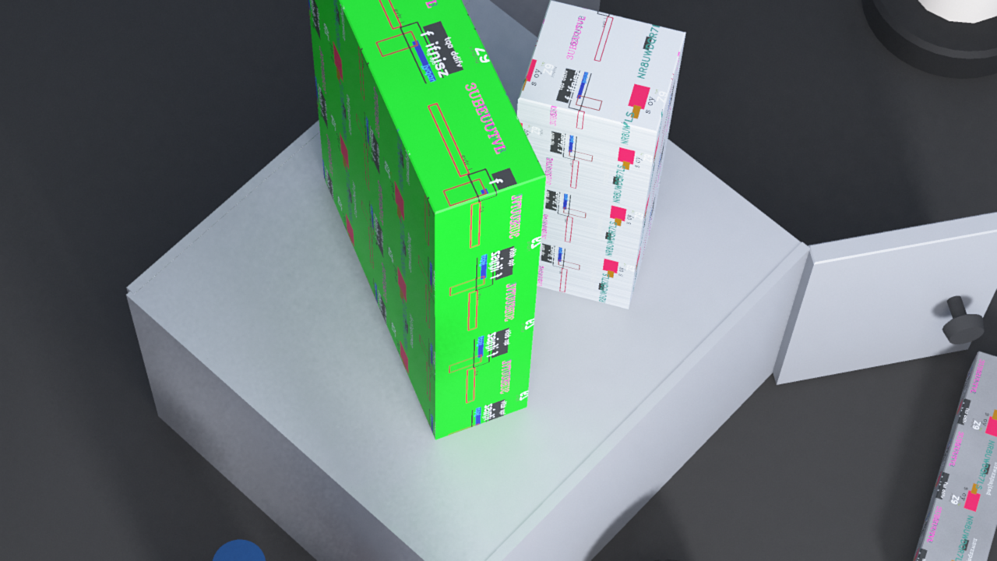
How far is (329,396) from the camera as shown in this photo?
1.361 meters

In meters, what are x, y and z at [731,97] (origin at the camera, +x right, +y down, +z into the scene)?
(0.174, -0.138, 1.684)

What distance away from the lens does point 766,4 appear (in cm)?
172.4

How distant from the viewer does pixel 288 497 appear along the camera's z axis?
4.733ft

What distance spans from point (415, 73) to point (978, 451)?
565 mm

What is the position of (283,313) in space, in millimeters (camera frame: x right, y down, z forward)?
(-133, 20, 1387)

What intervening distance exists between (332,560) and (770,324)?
1.072 ft

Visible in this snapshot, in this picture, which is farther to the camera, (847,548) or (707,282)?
(847,548)

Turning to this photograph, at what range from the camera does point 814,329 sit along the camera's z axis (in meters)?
1.501

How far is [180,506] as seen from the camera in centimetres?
151.9

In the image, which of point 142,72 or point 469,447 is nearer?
point 469,447

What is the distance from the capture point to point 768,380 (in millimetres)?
1574

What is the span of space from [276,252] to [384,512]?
0.617 feet

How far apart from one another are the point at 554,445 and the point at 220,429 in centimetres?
23.5

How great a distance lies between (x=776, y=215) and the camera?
163.6 centimetres

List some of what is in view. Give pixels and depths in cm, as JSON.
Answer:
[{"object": "box", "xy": [434, 197], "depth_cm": 111.0}]

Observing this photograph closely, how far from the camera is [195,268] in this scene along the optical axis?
1.400 meters
